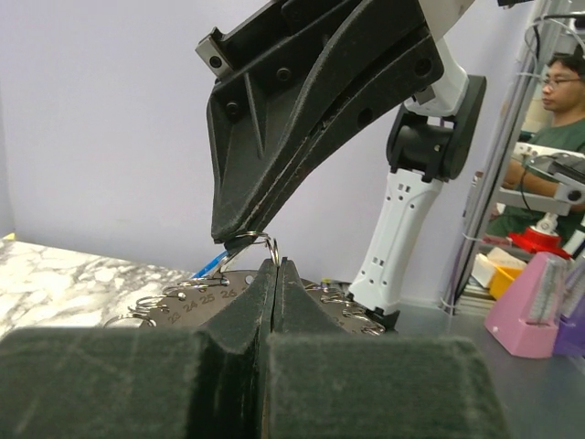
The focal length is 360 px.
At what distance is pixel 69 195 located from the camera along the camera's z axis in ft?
2.653

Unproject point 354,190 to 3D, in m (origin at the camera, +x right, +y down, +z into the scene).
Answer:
(0.128, -0.072, 0.778)

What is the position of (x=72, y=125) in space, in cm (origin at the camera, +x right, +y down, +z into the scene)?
(-47.5, -20.9, 75.7)

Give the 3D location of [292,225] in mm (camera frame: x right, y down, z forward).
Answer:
(-5, 4, 810)

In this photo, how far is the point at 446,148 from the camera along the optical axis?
438mm

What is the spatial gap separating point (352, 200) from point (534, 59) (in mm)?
419

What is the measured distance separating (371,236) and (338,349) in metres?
0.799

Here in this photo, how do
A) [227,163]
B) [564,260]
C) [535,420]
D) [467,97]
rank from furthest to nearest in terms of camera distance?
[564,260]
[535,420]
[467,97]
[227,163]

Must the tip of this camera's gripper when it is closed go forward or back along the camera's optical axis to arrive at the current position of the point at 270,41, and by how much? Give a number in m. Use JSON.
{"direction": "forward", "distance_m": 0.020}

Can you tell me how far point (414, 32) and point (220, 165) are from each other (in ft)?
0.315

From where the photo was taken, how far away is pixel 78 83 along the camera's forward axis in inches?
28.67

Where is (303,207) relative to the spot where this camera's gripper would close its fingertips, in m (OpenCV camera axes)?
(0.024, -0.056, 0.646)

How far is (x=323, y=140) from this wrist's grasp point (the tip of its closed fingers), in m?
0.056

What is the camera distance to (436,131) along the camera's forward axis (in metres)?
0.447

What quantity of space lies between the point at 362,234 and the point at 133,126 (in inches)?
21.58

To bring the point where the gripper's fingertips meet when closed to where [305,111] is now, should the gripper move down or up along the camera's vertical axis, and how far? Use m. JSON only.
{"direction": "up", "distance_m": 0.062}

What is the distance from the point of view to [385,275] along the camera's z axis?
49.6 cm

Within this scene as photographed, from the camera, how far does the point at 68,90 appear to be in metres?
0.734

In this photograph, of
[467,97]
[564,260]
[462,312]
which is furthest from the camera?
[462,312]

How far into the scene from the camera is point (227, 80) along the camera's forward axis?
0.551 ft

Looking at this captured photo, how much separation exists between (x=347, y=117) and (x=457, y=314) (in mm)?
791

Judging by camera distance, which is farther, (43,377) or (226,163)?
(226,163)

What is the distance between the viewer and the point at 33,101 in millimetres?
744

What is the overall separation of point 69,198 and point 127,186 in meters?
0.145

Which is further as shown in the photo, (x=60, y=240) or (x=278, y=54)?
(x=60, y=240)

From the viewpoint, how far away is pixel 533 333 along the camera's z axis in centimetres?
68.8

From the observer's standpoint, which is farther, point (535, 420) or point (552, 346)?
point (552, 346)
